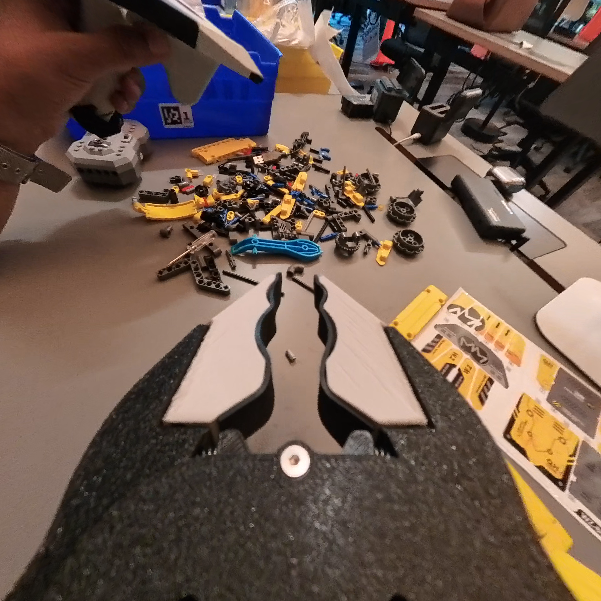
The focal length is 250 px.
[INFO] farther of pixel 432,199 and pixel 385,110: pixel 385,110
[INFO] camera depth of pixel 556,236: 39.1 centimetres
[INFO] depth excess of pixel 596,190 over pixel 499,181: 187.1 centimetres
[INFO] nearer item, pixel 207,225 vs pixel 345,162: pixel 207,225
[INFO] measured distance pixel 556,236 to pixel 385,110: 38.0 centimetres
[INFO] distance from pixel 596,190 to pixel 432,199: 324.8 centimetres
